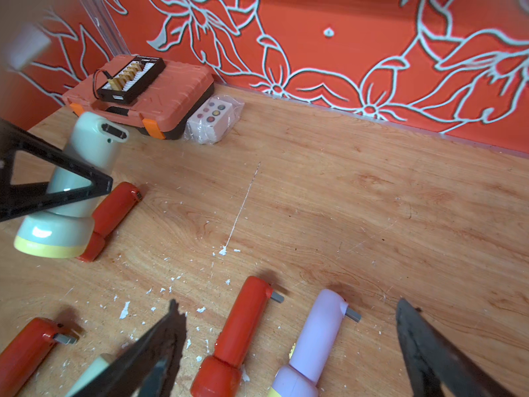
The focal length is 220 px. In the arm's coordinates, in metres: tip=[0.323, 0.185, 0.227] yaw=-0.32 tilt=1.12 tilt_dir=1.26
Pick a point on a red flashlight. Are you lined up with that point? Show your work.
Red flashlight: at (115, 212)
Going straight down, the gripper lands at: (295, 353)
Error right in the image ~ -0.285 m
Error up in the image ~ 0.172 m
Image right, in the arm's axes = (cos(yaw), sin(yaw)) = (cos(-0.32), sin(-0.32)) = (0.949, -0.315)
Image up, in the arm's axes = (-sin(yaw), cos(yaw)) = (0.315, 0.949)
Move = error right * image right + error up * image up = -0.285 * (0.949, -0.315) + 0.172 * (0.315, 0.949) = (-0.216, 0.253) m
Target = tip + move = (0.323, 0.185) + (-0.216, 0.253) = (0.107, 0.438) m
Distance to move = sqrt((-0.216)**2 + 0.253**2) = 0.333 m
Lined up (within 0.02 m)? 0.333 >= 0.02, so no
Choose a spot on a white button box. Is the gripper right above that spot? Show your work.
White button box: at (213, 118)
Going straight down, the gripper lands at: (295, 353)
Error right in the image ~ -0.164 m
Error up in the image ~ 0.371 m
Image right, in the arm's axes = (cos(yaw), sin(yaw)) = (cos(-0.32), sin(-0.32)) = (0.949, -0.315)
Image up, in the arm's axes = (-sin(yaw), cos(yaw)) = (0.315, 0.949)
Move = error right * image right + error up * image up = -0.164 * (0.949, -0.315) + 0.371 * (0.315, 0.949) = (-0.039, 0.404) m
Target = tip + move = (0.323, 0.185) + (-0.039, 0.404) = (0.284, 0.589) m
Distance to move = sqrt((-0.039)**2 + 0.404**2) = 0.406 m
Lined up (within 0.02 m)? 0.406 >= 0.02, so no
